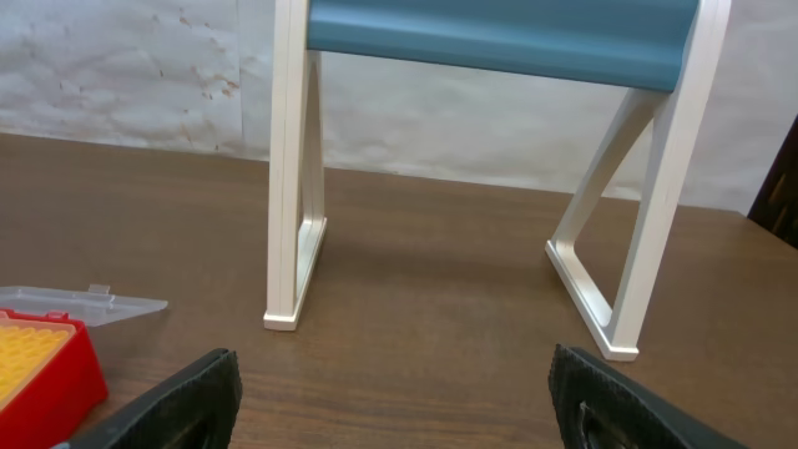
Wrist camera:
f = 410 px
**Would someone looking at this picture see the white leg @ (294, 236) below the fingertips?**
Nope.

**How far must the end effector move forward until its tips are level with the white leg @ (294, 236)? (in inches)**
7.8 in along the approach axis.

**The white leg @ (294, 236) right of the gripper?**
nope

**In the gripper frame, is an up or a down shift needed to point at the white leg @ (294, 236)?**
It's down in the gripper's frame.

